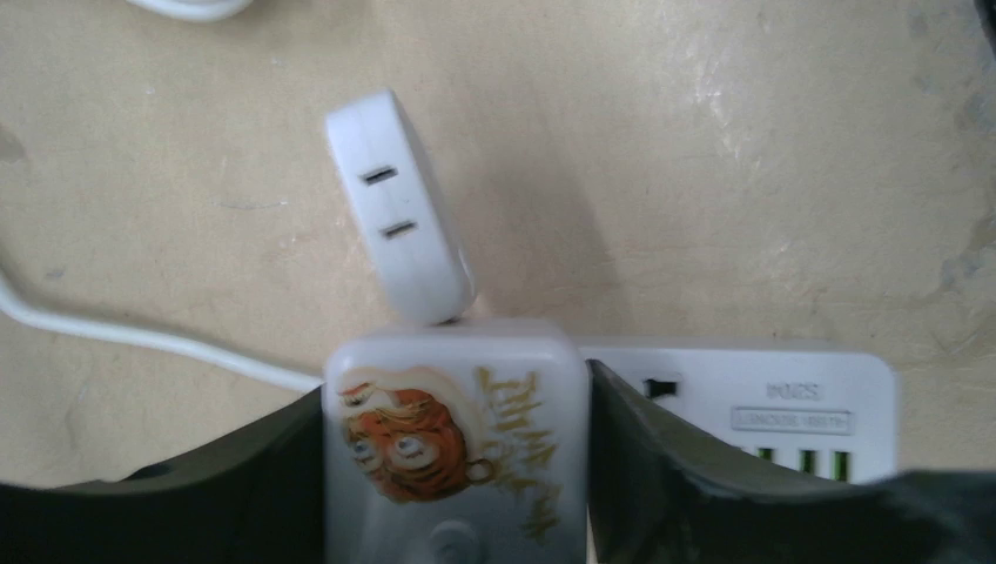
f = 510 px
Q: Quick one: is the plug at [375, 146] leftward of the tool tip? (yes/no)
A: Yes.
Q: Forward gap along the gripper's axis between gripper tips and the plug at [375, 146]? Reply in plain English.
A: The gripper's remaining advance to be level with the plug at [375, 146] is 0.011 m.
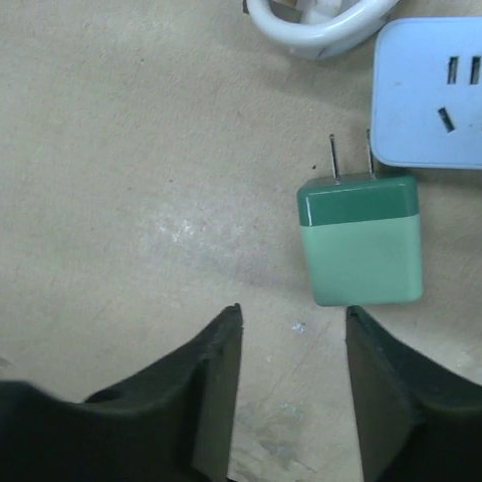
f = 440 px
Q: Quick one: is the plug at [358, 208] leftward of the tool tip? (yes/no)
A: No.
Q: Forward gap along the gripper's axis between gripper tips and the plug at [358, 208]? Reply in plain English.
A: The gripper's remaining advance to be level with the plug at [358, 208] is 0.029 m.
